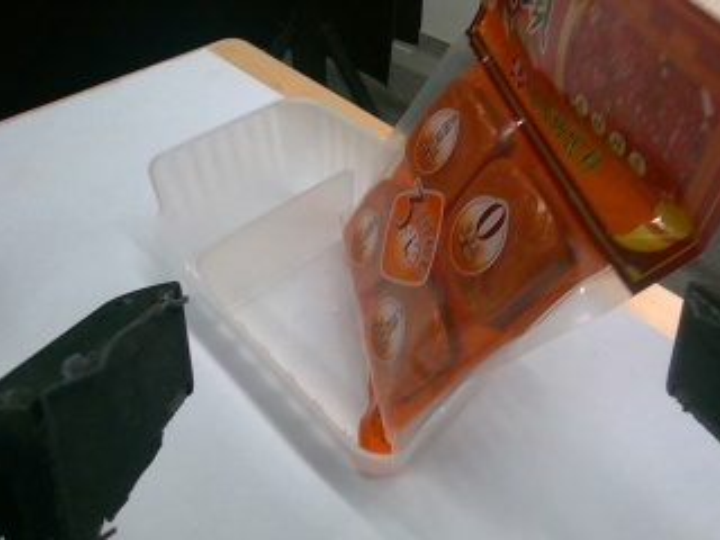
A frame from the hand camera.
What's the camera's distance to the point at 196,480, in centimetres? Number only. 27.6
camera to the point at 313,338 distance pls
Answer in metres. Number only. 0.330
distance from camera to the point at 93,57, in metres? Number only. 1.130
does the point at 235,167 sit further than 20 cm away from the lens yes
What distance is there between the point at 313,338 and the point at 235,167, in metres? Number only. 0.136
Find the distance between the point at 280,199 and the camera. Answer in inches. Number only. 16.0
